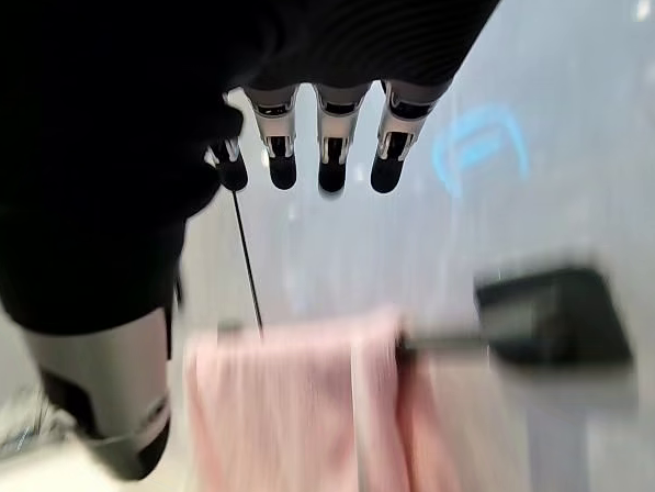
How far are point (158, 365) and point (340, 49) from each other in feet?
0.236

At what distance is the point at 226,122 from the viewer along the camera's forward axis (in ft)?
0.201

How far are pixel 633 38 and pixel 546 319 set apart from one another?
155 mm

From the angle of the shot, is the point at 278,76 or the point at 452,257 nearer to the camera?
the point at 278,76

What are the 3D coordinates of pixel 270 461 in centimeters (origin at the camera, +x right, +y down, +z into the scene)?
(-5.5, 20.9, 32.0)

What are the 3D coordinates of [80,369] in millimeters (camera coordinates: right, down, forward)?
(-43, 21, 56)

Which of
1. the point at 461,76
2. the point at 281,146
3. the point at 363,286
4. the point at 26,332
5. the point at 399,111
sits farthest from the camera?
the point at 363,286

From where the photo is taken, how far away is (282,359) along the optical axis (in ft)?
1.036

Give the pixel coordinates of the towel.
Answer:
[289,414]

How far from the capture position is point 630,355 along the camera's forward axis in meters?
0.190

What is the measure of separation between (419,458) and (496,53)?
0.893 feet

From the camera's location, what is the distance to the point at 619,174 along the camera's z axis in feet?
0.651

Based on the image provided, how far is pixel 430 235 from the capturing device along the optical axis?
0.898 feet

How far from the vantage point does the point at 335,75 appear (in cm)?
7.9

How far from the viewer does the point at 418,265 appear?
0.920 feet

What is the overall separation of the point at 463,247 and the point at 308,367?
0.521ft

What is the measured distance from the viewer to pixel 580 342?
194 mm

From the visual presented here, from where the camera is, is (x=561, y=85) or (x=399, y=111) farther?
(x=561, y=85)
